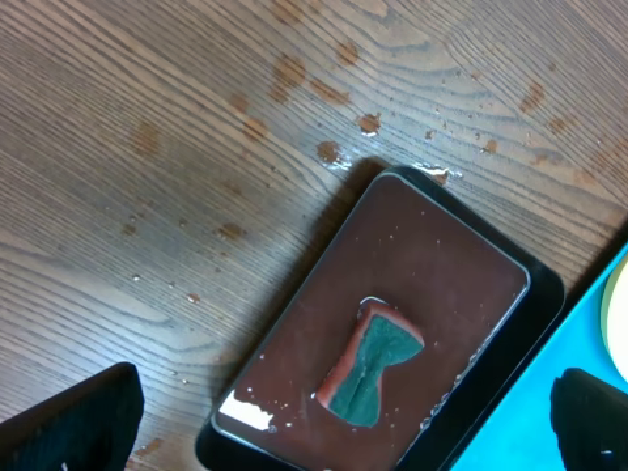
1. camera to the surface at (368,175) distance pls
32.5 centimetres
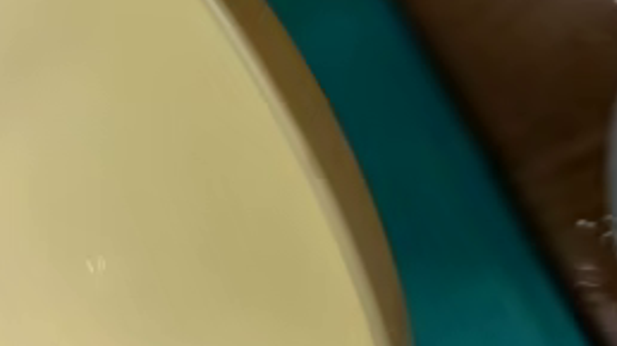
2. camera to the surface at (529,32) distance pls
26.8 centimetres
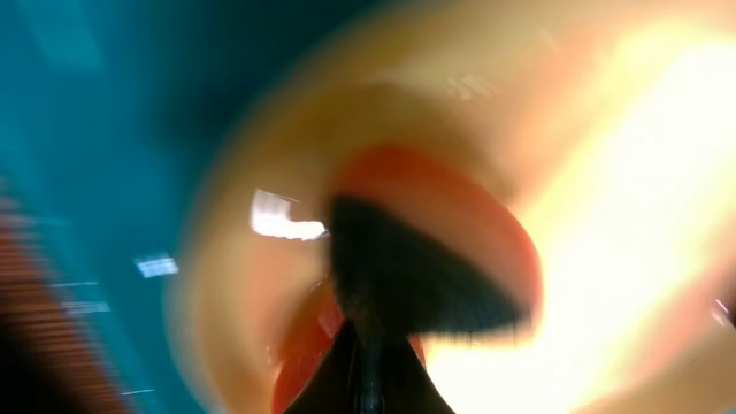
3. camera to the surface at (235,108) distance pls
8.5 centimetres
